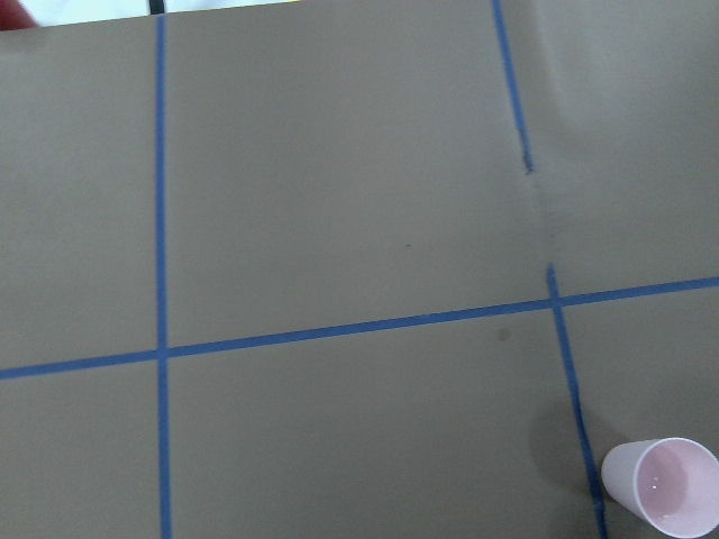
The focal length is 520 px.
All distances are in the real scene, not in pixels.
Determine the distance from pixel (508,116) to pixel (329,99). Tell me briefly. Around 20.0 cm, point to point.
What's the range from the camera to pixel (209,297)? Answer in a sentence. I'd say 52.5 cm.
Find out if pixel (408,116) is farther than 30 cm from the camera
Return a boolean. True
Pixel (690,171) is how far from the camera? Tell me briefly. About 57.1 cm from the camera.
Pixel (508,116) — depth? Answer in a sentence. I'd estimate 58.3 cm.
Pixel (329,99) is how far from the camera? Tell me briefly. Approximately 58.3 cm.
What is the depth value of pixel (406,262)? Answer in a sentence. The depth is 53.9 cm.
